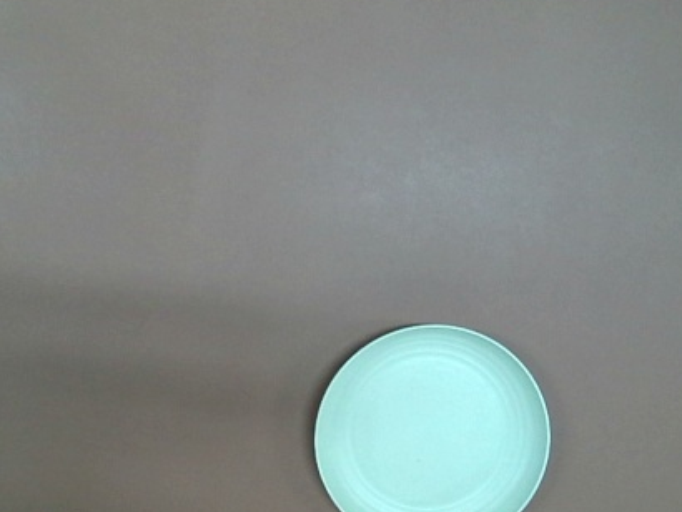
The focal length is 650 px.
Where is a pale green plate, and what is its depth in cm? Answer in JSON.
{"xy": [433, 423], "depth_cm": 62.9}
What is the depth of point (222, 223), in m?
0.623
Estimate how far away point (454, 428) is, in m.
0.630
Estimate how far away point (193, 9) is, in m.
0.603
